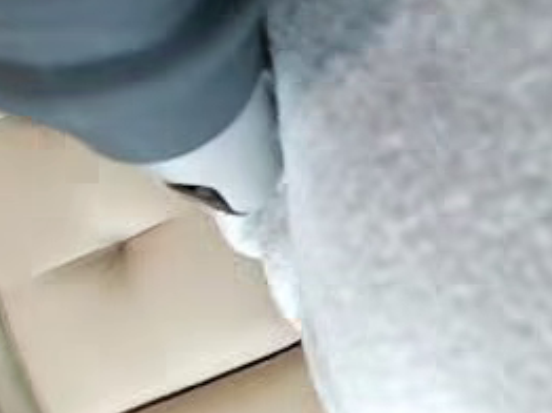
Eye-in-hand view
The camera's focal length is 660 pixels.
**Looking at this photo, what's the depth of pixel (x=542, y=167), in centimetres? Number only.**
9.3

**From the camera's point of view, is pixel (x=489, y=199) more than 20 centimeters away?**
no

**Pixel (x=409, y=38) is it farther from camera than pixel (x=129, y=293)?**
no

**How far does pixel (x=66, y=323) lie from the point of view of this shot, in centimetres? Number only.**
83.2

**How far does pixel (x=64, y=342) lie from the point of view of this shot, in centimetres? Number only.**
83.3

**i need the depth for pixel (x=110, y=395)
In centimetres, please. Number only.**
83.5

**How far apart, point to point, are pixel (x=542, y=167) and pixel (x=66, y=323), in centimetres? Number only.**
80.9

**I'm wondering how far pixel (x=409, y=38) is from pixel (x=110, y=395). In centimetres, please. Number only.**
81.8

